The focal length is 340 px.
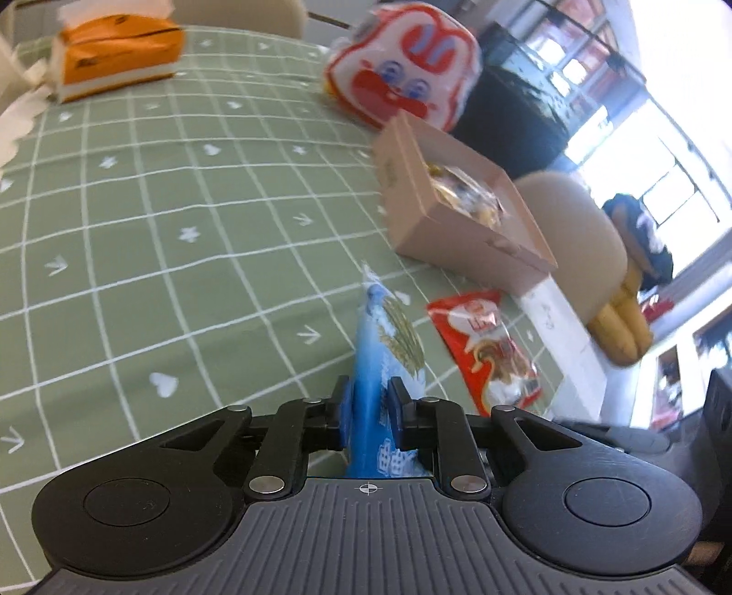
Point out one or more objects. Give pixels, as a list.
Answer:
- blue seaweed snack packet [380,348]

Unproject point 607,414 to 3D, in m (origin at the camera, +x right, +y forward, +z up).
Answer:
(1.742, 1.937, -0.813)

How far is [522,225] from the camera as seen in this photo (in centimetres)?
41.8

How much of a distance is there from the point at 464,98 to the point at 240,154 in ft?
1.19

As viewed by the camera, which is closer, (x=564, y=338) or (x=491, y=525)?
(x=491, y=525)

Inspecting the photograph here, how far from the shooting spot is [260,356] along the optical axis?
195 mm

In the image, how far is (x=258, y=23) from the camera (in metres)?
0.59

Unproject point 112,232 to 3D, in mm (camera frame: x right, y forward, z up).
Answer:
(-171, 180, 47)

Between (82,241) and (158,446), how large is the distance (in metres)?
0.18

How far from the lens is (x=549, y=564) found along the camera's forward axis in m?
0.04

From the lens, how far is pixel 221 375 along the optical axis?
0.18 m

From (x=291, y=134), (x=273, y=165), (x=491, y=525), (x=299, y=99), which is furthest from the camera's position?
(x=299, y=99)

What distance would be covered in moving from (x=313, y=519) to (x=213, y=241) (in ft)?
0.69

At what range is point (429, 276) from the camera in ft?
1.06

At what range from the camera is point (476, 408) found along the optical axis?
0.26 meters

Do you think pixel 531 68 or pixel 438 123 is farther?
pixel 531 68

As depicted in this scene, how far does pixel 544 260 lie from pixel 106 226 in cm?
41.2

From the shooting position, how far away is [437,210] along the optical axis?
0.28 m
